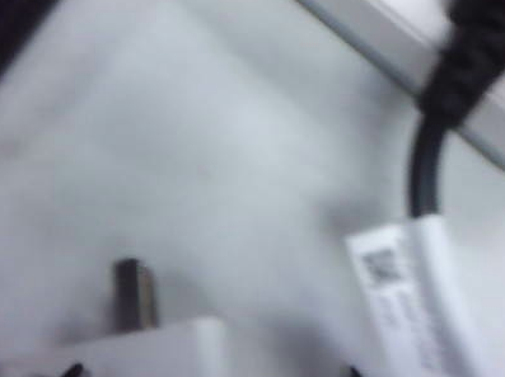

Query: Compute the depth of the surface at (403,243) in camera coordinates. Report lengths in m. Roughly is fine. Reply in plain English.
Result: It's roughly 0.11 m from the lens.
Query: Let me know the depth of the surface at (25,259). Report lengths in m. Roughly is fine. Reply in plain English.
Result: Around 0.14 m.
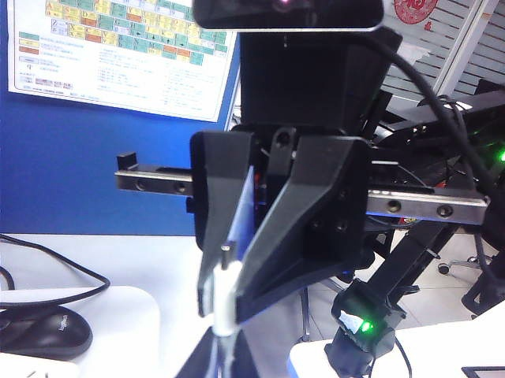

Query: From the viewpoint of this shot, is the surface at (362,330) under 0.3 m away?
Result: No.
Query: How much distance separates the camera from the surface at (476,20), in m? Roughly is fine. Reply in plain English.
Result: Looks like 1.20 m.
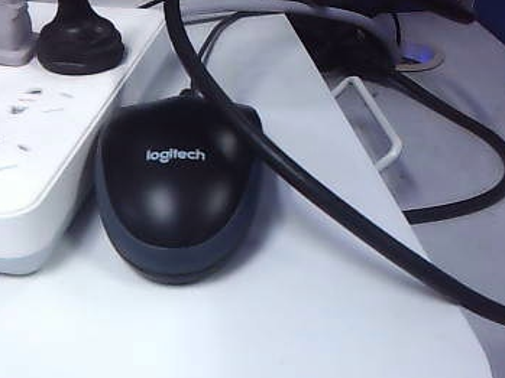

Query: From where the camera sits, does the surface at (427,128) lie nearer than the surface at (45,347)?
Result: No.
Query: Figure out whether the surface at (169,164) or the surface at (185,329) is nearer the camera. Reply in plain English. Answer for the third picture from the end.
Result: The closer one is the surface at (185,329).
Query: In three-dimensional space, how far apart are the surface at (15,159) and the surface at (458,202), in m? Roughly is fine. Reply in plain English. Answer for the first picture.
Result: Roughly 0.11 m in a straight line.
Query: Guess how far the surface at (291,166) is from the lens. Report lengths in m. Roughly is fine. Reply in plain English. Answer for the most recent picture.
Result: Roughly 0.21 m from the viewpoint.
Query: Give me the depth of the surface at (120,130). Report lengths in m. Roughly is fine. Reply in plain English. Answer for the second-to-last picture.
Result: The camera is 0.44 m from the surface at (120,130).
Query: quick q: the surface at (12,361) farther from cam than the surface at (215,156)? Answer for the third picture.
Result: No.
